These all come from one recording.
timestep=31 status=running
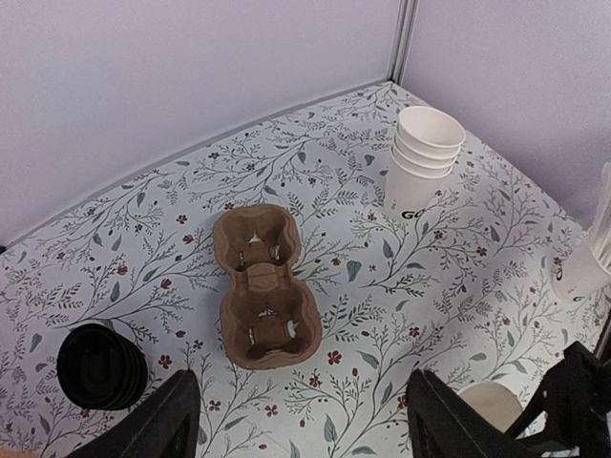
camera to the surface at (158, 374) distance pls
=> 326 mm.
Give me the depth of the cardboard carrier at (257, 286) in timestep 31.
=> 357 mm.
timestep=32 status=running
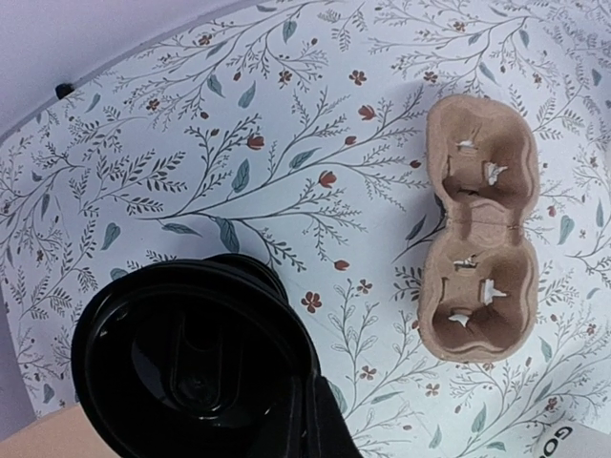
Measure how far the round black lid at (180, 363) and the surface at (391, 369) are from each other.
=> 197 mm.
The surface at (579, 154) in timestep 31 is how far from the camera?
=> 478 mm.
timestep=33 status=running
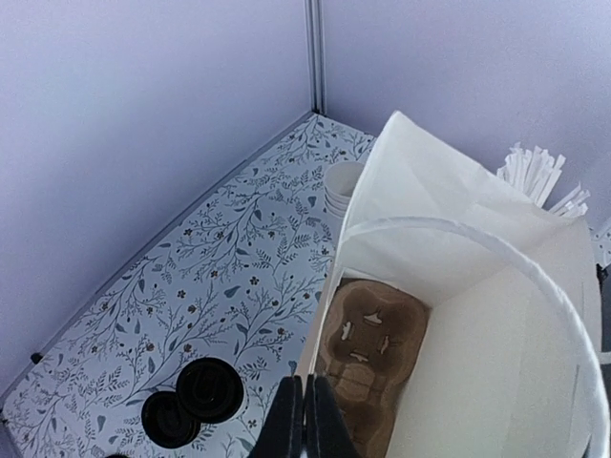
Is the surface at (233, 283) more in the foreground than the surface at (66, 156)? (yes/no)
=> No.
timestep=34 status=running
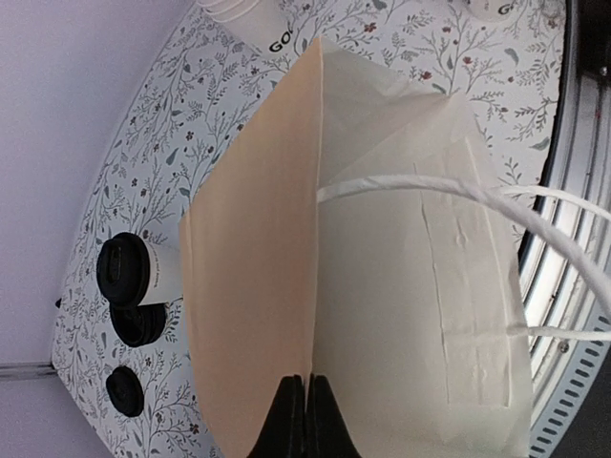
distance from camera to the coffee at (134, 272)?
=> 308 mm.
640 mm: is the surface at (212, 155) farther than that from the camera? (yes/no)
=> No.
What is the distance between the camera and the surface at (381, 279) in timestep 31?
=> 415 mm.
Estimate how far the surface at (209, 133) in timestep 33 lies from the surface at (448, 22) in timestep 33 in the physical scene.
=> 562 mm.
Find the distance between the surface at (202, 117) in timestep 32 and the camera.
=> 298 mm.
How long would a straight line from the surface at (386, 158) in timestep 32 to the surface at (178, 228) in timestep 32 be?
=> 198 mm.
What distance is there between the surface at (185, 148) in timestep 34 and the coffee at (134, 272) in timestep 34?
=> 240 mm.
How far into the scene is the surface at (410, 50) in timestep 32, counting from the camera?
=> 290 mm.
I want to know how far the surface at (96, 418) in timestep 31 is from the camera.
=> 282 mm.
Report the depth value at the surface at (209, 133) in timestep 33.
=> 664 mm.
